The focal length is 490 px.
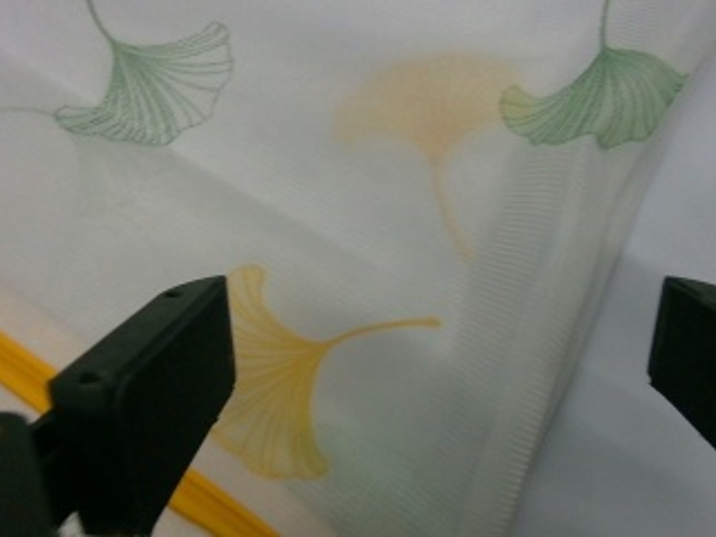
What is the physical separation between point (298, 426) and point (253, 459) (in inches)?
0.62

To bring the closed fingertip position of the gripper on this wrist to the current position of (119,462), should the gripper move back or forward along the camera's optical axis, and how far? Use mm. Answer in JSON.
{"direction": "back", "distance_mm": 48}

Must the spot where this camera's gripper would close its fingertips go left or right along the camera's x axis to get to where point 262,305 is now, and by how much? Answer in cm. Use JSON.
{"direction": "left", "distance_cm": 4.6}

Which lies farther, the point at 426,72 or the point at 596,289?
the point at 426,72

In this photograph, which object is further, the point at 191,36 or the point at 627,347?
the point at 191,36

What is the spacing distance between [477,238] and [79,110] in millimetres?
144

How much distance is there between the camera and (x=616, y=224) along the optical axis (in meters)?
0.129

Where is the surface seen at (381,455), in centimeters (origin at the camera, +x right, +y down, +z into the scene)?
(0.6, 4.9, 12.7)

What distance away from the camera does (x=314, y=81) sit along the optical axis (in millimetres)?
163

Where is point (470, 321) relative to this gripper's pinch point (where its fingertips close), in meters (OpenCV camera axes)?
(0.012, 0.008, 0.019)

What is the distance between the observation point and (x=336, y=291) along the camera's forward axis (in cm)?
14.5

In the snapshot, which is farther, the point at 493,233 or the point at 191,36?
the point at 191,36

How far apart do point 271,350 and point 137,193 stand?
0.240ft

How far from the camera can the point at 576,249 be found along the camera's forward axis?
0.398 ft

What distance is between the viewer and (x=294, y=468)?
0.141 metres

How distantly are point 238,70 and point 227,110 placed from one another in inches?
0.59

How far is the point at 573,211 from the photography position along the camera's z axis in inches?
4.90

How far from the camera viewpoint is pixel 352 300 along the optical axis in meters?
0.143

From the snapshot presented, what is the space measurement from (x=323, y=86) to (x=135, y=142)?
67 millimetres

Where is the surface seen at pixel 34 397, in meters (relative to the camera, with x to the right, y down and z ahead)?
(-0.097, 0.039, 0.155)

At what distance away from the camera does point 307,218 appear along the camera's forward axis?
15.3 cm

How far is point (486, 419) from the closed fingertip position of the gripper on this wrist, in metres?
0.034

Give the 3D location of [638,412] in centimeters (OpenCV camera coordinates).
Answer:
(7.5, 3.9, 12.4)

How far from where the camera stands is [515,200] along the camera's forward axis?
0.134m

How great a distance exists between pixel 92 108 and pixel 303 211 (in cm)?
8.6
